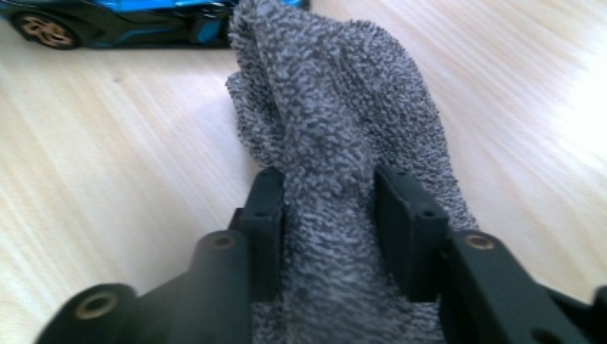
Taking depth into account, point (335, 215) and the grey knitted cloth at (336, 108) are 1.3 inches apart.
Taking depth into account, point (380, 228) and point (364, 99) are 1.7 inches apart.
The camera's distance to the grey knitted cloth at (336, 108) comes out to 3.8 inches.
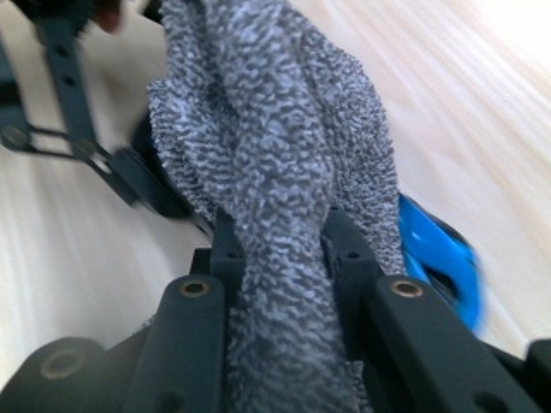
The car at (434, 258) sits 4.9 inches from the camera.
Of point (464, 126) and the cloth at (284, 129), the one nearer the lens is the cloth at (284, 129).
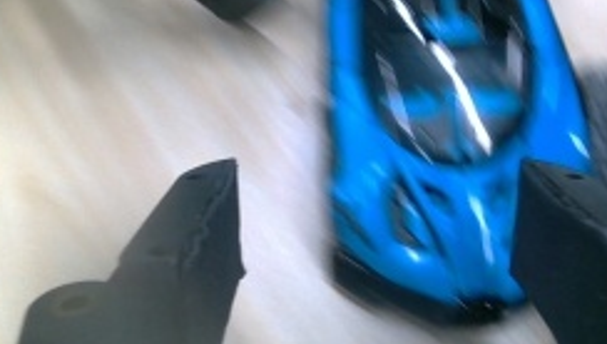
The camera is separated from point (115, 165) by 6.5 inches.
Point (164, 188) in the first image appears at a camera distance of 5.1 inches.
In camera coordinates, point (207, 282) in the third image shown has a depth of 3.1 inches.
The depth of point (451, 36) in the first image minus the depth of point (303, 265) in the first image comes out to 3.5 inches.
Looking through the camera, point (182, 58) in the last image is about 7.1 inches away.
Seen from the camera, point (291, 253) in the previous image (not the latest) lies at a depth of 3.0 inches.
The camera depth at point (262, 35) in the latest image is 7.2 inches.
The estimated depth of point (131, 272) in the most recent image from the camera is 2.6 inches.
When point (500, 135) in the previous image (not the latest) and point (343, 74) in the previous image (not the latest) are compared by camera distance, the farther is point (500, 135) in the previous image (not the latest).
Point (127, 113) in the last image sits 6.8 inches from the camera.
